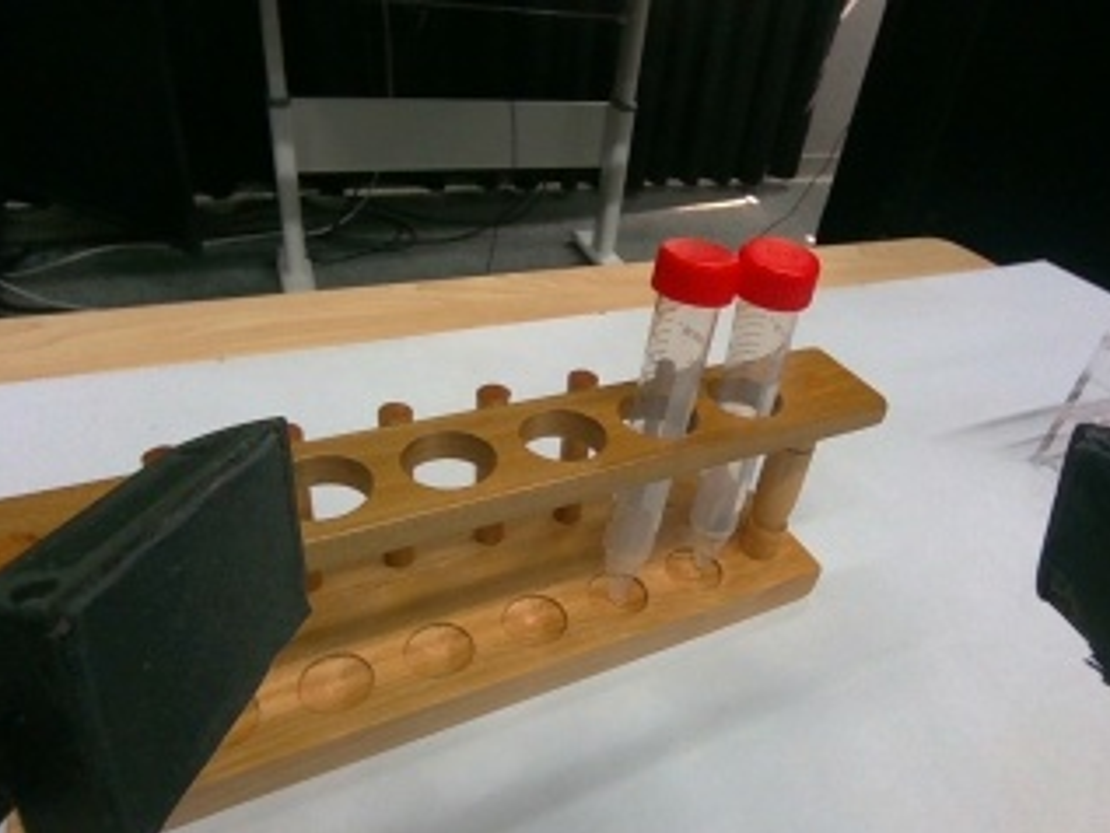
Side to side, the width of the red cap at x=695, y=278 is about 0.02 m.
